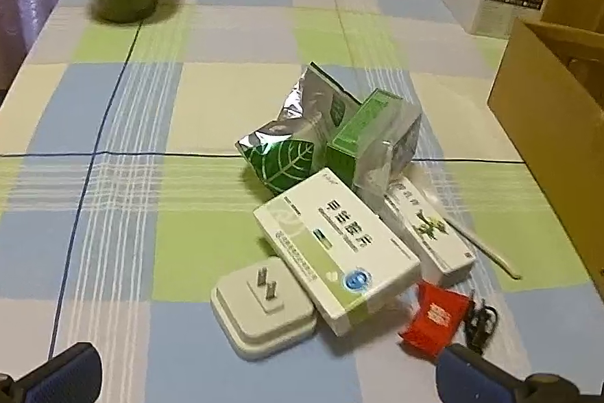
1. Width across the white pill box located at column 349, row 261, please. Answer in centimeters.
Looks like 7.1cm.
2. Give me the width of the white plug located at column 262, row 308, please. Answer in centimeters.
It's about 6.0cm across.
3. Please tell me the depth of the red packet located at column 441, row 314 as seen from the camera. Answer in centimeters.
Estimated at 36.0cm.
